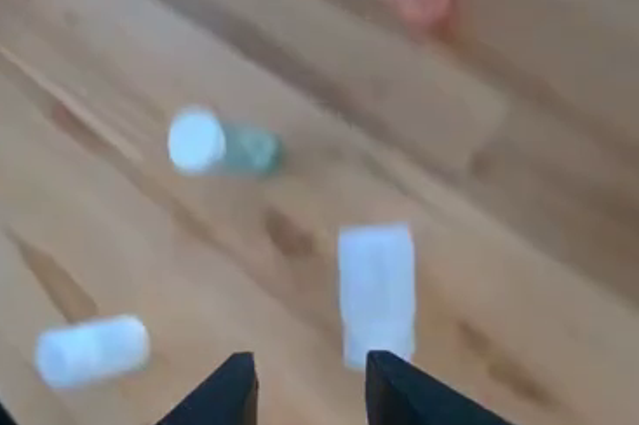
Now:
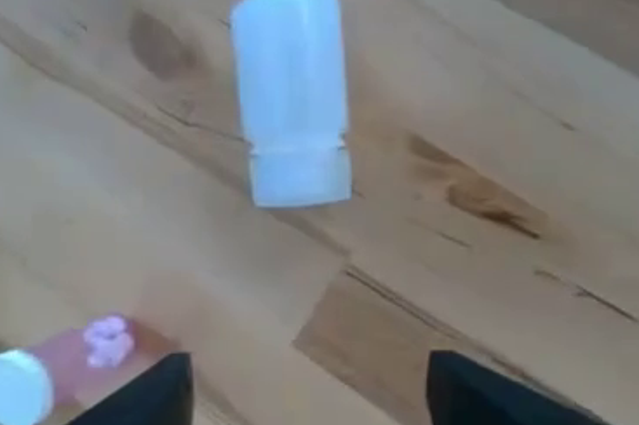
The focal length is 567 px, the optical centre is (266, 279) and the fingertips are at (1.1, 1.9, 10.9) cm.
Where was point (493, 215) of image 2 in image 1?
[522, 389]
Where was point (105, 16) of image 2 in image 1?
[249, 210]
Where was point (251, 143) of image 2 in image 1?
[347, 325]
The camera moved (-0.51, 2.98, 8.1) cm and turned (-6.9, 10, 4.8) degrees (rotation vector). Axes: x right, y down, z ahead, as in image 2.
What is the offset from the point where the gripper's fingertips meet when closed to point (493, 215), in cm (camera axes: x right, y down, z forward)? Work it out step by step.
In image 1: (522, 389)
Lens distortion: small
Corrected for the turn = (522, 389) rotated by (6.9, -10, -4.8) degrees = (413, 299)
Parallax in y = 299 - 215 = 84 px
Pixels from centre = 299 - 279 = 20 px
Depth = (focal length * move down - pixels from centre * move ahead) / parallax = (567 * 2.98 - 20 * 8.1) / 84 = (1689.66 - 162) / 84 = 1527.66 / 84 = 18.2 cm
Right of the camera = (x - centre x) * depth / focal length = (493 - 266) * 18.2 / 567 = 7.3 cm
Down from the camera = (y - centre y) * depth / focal length = (215 - 279) * 18.2 / 567 = -2.1 cm
Offset = (right, down, depth) - fingertips = (7.3, -2.1, 18.2) - (1.1, 1.9, 10.9) = (6.2, -4.0, 7.3) cm
If I closed now, would that point be between the fingertips? no
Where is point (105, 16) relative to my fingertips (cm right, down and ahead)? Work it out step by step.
In image 1: (249, 210)
Lens distortion: small
Corrected for the turn = (249, 210) rotated by (6.9, -10, -4.8) degrees = (138, 143)
Parallax in y = 143 - 16 = 127 px
Pixels from centre = 143 - 279 = -136 px
Depth = (focal length * move down - pixels from centre * move ahead) / parallax = (567 * 2.98 - (-136) * 8.1) / 127 = (1689.66 - (-1101.6)) / 127 = 2791.26 / 127 = 22.0 cm
Right of the camera = (x - centre x) * depth / focal length = (105 - 266) * 22.0 / 567 = -6.2 cm
Down from the camera = (y - centre y) * depth / focal length = (16 - 279) * 22.0 / 567 = -10.2 cm
Offset = (right, down, depth) - fingertips = (-6.2, -10.2, 22.0) - (1.1, 1.9, 10.9) = (-7.3, -12.1, 11.1) cm
If I closed now, would that point be between the fingertips? no
